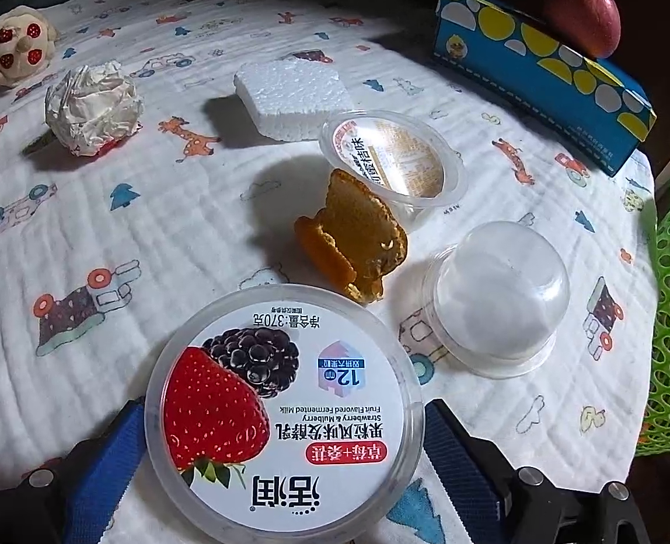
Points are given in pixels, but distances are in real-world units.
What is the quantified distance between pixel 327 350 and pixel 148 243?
0.09 m

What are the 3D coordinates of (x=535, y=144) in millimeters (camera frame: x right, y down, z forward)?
(170, -109, 254)

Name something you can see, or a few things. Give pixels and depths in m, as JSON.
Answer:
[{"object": "yogurt tub", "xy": [284, 425], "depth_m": 0.097}]

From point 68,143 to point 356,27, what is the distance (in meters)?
0.33

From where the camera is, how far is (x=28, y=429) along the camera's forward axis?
8.9 cm

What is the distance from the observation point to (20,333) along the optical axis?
108 millimetres

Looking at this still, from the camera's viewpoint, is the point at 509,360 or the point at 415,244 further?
the point at 415,244

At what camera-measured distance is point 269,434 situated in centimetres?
9.5

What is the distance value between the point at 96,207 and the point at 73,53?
10.81 inches

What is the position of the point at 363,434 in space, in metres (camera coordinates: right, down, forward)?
(0.010, 0.048, 0.100)

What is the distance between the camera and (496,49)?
26.2 cm

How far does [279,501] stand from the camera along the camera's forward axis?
0.279 feet

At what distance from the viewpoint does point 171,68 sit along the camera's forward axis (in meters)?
0.23

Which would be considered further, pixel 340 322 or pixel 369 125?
pixel 369 125

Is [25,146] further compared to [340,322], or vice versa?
[25,146]

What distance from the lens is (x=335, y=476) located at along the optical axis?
0.301ft

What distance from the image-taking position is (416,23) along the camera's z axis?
1.293 feet

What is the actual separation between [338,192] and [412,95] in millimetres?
176
